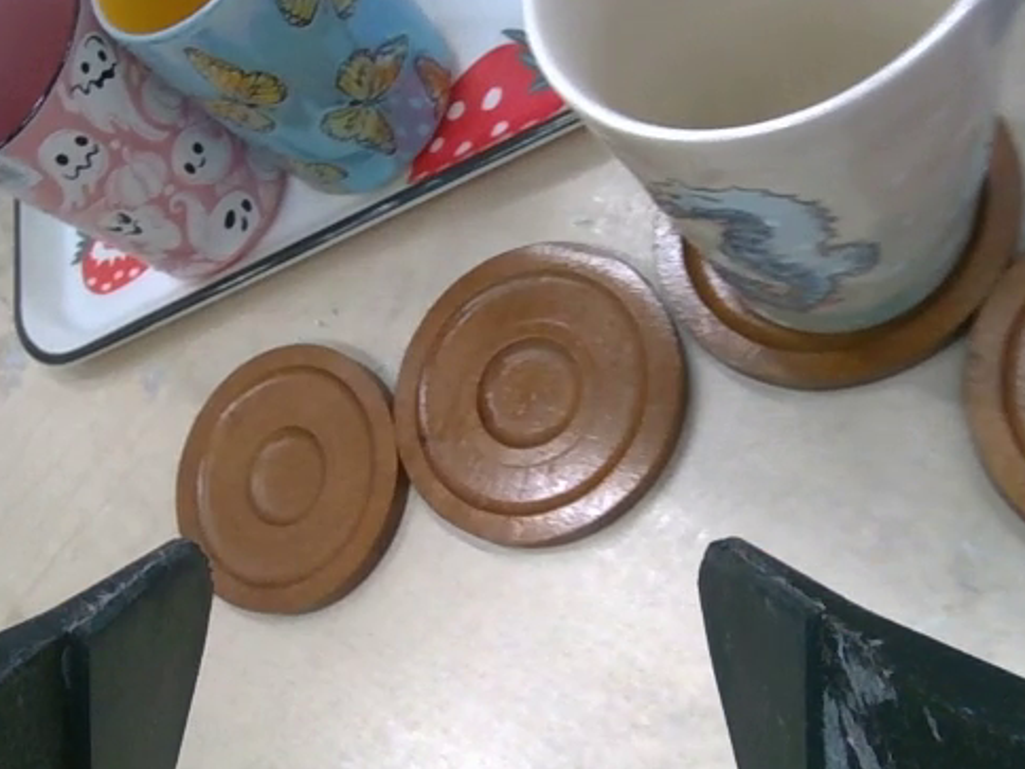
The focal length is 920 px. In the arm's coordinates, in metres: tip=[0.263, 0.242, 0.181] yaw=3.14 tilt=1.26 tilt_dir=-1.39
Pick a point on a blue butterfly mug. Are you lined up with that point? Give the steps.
Blue butterfly mug: at (276, 24)
Going straight down, the gripper lands at: (716, 652)
Error right in the picture ≈ -0.093 m
Error up in the picture ≈ 0.192 m
Picture right, in the arm's axes = (cos(yaw), sin(yaw)) = (cos(3.14), sin(3.14)) = (-1.000, 0.002)
Picture up, in the arm's axes = (-sin(yaw), cos(yaw)) = (-0.002, -1.000)
Move = error right × picture right + error up × picture up = -0.093 × (-1.000, 0.002) + 0.192 × (-0.002, -1.000) = (0.093, -0.192) m
Target = tip + move = (0.263, 0.242) + (0.093, -0.192) = (0.356, 0.050) m
Length of the move = √(0.093² + (-0.192)²) = 0.213 m
Lined up (within 0.02 m)? 0.213 ≥ 0.02, so no
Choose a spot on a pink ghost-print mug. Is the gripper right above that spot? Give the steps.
Pink ghost-print mug: at (56, 119)
Going straight down, the gripper lands at: (716, 652)
Error right in the picture ≈ -0.176 m
Error up in the picture ≈ 0.178 m
Picture right, in the arm's axes = (cos(yaw), sin(yaw)) = (cos(3.14), sin(3.14)) = (-1.000, 0.002)
Picture up, in the arm's axes = (-sin(yaw), cos(yaw)) = (-0.002, -1.000)
Move = error right × picture right + error up × picture up = -0.176 × (-1.000, 0.002) + 0.178 × (-0.002, -1.000) = (0.176, -0.178) m
Target = tip + move = (0.263, 0.242) + (0.176, -0.178) = (0.439, 0.064) m
Length of the move = √(0.176² + (-0.178)²) = 0.250 m
Lined up (within 0.02 m)? 0.250 ≥ 0.02, so no
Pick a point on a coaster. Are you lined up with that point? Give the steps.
Coaster: at (543, 361)
Going straight down, the gripper lands at: (716, 652)
Error right in the picture ≈ -0.049 m
Error up in the picture ≈ 0.104 m
Picture right, in the arm's axes = (cos(yaw), sin(yaw)) = (cos(3.14), sin(3.14)) = (-1.000, 0.002)
Picture up, in the arm's axes = (-sin(yaw), cos(yaw)) = (-0.002, -1.000)
Move = error right × picture right + error up × picture up = -0.049 × (-1.000, 0.002) + 0.104 × (-0.002, -1.000) = (0.049, -0.104) m
Target = tip + move = (0.263, 0.242) + (0.049, -0.104) = (0.312, 0.138) m
Length of the move = √(0.049² + (-0.104)²) = 0.115 m
Lined up (within 0.02 m)? 0.115 ≥ 0.02, so no
